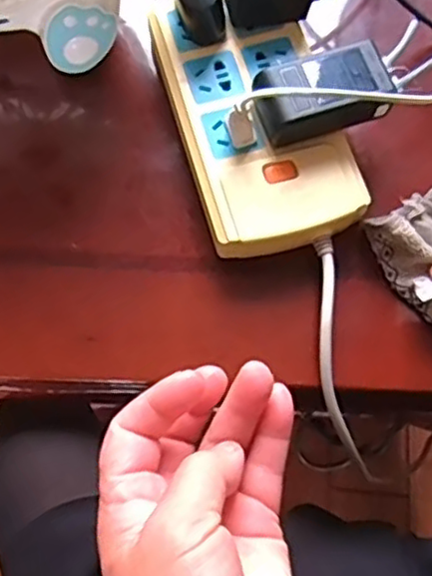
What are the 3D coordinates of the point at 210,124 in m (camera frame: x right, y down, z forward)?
(-0.004, -0.109, 0.441)

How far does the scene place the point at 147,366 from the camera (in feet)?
1.43

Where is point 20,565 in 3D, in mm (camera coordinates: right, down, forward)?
(-122, 172, 433)

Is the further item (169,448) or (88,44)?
(88,44)

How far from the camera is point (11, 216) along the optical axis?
18.18 inches

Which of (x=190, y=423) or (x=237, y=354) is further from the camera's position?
(x=237, y=354)

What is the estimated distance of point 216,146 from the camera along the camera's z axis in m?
0.44

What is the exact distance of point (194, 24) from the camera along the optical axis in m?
0.44

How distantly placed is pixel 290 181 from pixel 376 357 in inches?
4.92

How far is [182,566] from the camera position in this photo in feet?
0.75

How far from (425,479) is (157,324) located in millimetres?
583

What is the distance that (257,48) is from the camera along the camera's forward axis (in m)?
0.46

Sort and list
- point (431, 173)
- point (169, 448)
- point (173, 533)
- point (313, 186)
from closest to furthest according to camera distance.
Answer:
1. point (173, 533)
2. point (169, 448)
3. point (313, 186)
4. point (431, 173)

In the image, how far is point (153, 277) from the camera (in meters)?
0.45

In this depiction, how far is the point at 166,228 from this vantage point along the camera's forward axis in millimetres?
459

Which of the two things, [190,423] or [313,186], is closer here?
[190,423]

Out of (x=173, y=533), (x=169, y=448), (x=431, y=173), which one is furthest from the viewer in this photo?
(x=431, y=173)

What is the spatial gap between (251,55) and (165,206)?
0.12 metres

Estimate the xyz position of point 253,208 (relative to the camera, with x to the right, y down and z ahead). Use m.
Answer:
(0.024, -0.050, 0.422)

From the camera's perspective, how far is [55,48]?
0.46m

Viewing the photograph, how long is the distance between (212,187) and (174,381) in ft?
0.60

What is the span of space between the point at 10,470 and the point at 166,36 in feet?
1.01

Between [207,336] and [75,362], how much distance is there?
8.6 cm
